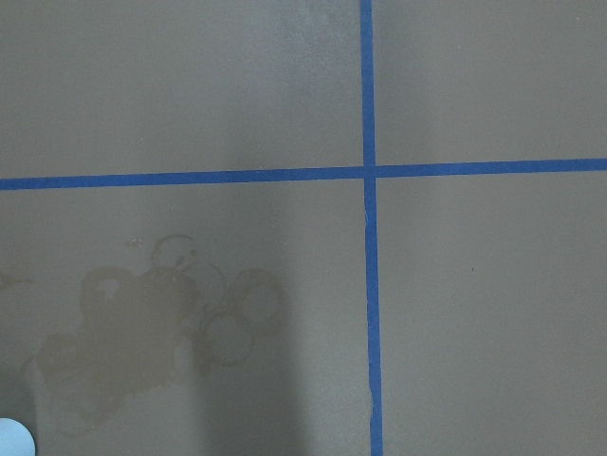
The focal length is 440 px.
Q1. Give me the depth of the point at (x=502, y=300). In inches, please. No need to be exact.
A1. 14in

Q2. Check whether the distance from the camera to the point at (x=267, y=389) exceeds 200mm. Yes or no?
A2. yes

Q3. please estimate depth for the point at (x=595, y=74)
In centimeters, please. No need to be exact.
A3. 36cm

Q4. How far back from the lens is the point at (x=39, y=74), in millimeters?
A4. 388mm

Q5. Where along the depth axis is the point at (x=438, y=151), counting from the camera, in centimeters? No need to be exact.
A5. 37cm

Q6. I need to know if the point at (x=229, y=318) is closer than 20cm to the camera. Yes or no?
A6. no

